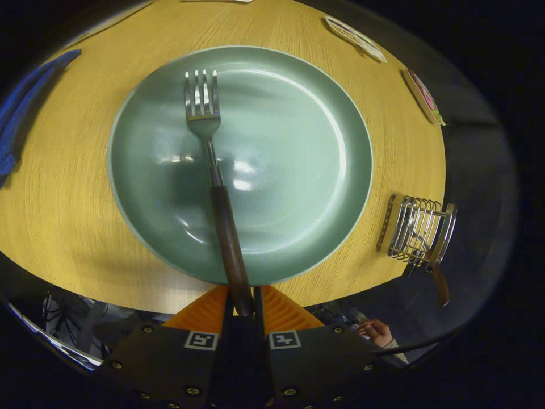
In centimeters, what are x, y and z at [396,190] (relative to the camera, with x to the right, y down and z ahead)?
(20.3, -2.6, 24.5)

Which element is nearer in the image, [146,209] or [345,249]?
[146,209]

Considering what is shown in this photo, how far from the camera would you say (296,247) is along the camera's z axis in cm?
16.2

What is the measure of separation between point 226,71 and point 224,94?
0.03 metres

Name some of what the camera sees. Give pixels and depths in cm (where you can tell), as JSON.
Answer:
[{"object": "yellow wood-grain table", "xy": [61, 216]}, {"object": "brown handle", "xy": [440, 284]}, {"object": "plate", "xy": [310, 130], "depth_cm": 15.3}, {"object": "fork", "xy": [214, 182], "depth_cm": 11.6}]

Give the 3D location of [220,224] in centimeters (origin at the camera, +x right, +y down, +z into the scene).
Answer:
(-3.2, 1.5, 11.2)

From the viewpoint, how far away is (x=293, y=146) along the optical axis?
0.492 feet

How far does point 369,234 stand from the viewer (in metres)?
0.23

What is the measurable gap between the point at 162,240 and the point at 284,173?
4.40 inches

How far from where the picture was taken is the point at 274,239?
0.512 ft

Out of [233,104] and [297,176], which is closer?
[233,104]

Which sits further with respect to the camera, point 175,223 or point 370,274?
point 370,274

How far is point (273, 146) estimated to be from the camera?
0.14 m

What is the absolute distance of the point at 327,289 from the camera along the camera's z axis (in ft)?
0.70

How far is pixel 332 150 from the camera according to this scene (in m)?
0.17

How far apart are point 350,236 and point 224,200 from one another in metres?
0.17

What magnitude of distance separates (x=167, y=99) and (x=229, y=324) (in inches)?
6.88

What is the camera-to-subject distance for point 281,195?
15.4 cm
